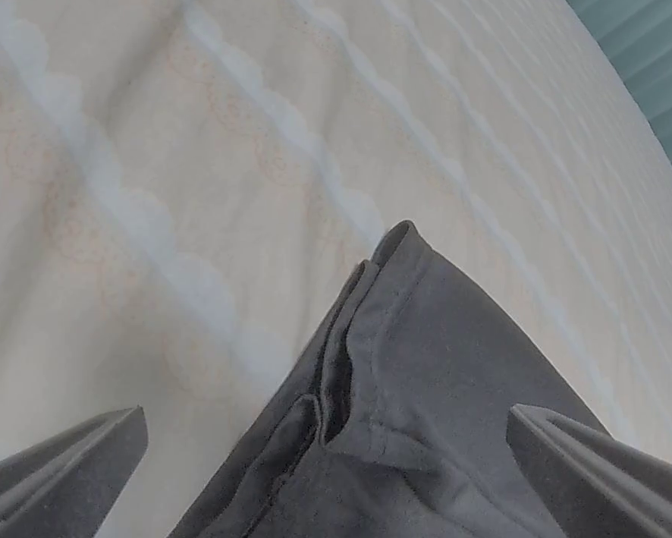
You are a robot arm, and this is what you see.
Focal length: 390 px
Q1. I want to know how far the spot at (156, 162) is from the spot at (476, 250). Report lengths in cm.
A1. Roughly 16.3 cm

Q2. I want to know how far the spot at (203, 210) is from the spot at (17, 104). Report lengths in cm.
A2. Roughly 7.2 cm

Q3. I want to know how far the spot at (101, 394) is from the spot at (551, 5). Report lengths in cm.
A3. Roughly 95.5 cm

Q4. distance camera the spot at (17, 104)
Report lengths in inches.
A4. Roughly 3.8 in

